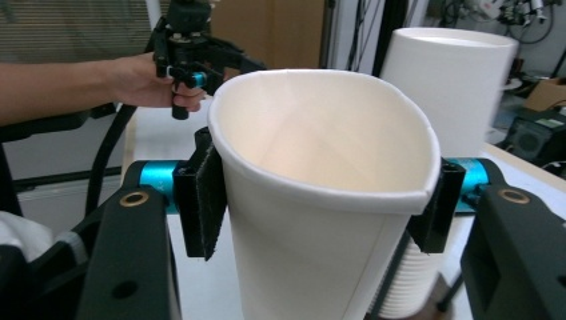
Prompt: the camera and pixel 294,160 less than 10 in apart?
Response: Yes

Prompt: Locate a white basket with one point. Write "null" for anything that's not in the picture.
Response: null

